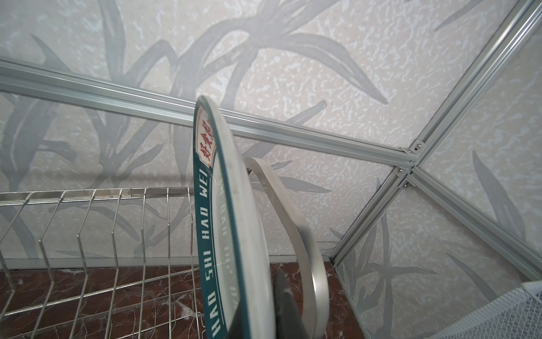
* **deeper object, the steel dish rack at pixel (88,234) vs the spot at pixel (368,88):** the steel dish rack at pixel (88,234)
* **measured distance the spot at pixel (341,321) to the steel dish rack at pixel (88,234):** 64.6 cm
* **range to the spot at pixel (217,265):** 17.6 cm
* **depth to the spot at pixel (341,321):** 49.9 cm
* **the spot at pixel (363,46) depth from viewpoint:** 31.9 cm
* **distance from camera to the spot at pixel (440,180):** 41.9 cm
